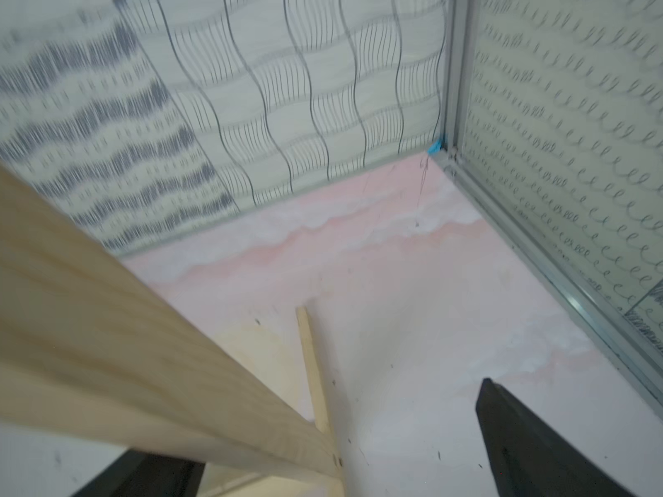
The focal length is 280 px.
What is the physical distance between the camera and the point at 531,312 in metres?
0.272

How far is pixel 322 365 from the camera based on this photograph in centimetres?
28.8

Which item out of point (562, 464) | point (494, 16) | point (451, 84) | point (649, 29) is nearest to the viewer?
point (562, 464)

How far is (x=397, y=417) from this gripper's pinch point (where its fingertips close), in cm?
18.2

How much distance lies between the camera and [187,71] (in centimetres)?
34.9

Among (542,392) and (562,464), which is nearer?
(562,464)

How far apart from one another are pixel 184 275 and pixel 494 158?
0.492 m

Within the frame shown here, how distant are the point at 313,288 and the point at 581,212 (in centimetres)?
32.0

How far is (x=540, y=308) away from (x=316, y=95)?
1.234 feet

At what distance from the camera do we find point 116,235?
475 mm

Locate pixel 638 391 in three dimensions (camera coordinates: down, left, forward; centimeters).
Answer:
(10.9, -25.1, 21.7)

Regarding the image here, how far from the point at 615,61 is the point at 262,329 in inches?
16.30

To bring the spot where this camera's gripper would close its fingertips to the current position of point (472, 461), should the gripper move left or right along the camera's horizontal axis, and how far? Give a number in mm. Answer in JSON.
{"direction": "right", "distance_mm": 106}

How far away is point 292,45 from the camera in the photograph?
356mm

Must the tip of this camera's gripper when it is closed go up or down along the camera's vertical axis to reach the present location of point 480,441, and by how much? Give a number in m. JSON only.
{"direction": "down", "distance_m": 0.096}

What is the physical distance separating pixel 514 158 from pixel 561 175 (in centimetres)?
7.6

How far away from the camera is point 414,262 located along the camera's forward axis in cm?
33.7

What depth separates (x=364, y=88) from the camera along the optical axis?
0.414 m

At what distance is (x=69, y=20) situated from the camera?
297 mm

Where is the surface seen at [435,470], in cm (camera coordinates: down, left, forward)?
(16.2, -8.3, 21.8)

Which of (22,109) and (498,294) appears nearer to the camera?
(498,294)

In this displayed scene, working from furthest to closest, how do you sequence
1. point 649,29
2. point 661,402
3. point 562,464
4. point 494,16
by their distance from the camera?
1. point 494,16
2. point 661,402
3. point 649,29
4. point 562,464

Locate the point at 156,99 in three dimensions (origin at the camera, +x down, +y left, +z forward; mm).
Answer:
(-177, 222, 361)

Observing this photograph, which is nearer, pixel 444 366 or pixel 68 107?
pixel 444 366

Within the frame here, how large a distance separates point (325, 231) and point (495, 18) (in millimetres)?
328

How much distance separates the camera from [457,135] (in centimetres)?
47.2

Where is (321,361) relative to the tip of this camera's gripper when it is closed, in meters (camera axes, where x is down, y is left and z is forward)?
(0.060, 0.015, 0.195)
